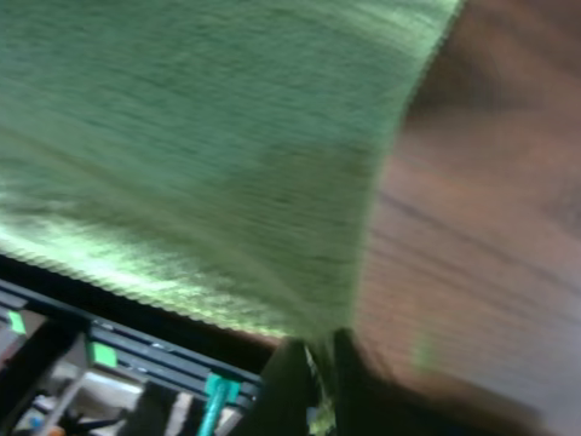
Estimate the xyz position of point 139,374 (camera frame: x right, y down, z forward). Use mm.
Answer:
(-110, 115, 293)

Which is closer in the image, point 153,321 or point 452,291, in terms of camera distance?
point 452,291

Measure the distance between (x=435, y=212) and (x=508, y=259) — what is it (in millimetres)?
43

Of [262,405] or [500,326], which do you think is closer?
[262,405]

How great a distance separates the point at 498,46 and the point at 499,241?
0.281ft

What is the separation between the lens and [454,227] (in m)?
0.174

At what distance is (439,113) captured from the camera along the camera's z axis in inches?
5.77

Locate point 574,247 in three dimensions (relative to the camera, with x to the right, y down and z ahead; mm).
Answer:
(125, 13, 165)

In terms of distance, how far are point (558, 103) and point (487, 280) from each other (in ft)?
0.292

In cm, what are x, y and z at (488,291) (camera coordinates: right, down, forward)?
(9.9, 3.7, 19.1)

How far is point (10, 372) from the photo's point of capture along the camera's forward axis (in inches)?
9.65

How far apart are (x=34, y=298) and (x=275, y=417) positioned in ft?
0.864

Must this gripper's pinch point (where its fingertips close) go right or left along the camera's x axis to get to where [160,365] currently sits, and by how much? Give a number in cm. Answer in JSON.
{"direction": "left", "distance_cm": 9.4}

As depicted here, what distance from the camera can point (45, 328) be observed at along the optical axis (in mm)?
268

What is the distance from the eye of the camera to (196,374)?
0.270 m

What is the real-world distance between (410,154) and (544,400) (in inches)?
7.34

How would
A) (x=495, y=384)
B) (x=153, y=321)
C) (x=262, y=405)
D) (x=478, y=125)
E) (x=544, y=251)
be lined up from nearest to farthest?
(x=262, y=405)
(x=478, y=125)
(x=544, y=251)
(x=495, y=384)
(x=153, y=321)

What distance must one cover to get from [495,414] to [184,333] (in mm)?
211

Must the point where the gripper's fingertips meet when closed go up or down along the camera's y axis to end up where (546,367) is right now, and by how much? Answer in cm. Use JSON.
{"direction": "down", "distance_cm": 5.0}

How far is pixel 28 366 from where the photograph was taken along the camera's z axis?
9.92 inches

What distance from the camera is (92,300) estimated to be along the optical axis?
0.864 ft

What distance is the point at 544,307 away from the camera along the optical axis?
18.8cm

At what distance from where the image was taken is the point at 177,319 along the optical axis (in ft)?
0.877

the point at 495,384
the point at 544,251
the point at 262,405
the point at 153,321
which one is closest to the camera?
the point at 262,405

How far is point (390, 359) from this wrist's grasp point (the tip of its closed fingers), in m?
0.165

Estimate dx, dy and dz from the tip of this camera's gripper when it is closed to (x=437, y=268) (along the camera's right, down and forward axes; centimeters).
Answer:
(6.8, -1.0, 9.6)
